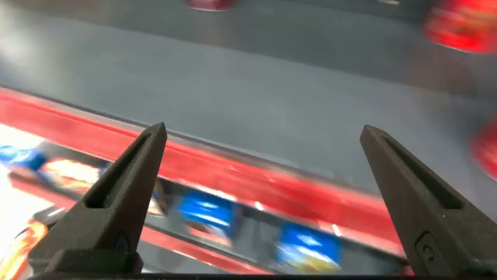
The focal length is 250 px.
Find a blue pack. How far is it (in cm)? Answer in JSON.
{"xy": [307, 247], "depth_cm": 42.6}
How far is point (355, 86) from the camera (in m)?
0.252
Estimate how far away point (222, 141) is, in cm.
21.4
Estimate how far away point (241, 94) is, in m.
0.249
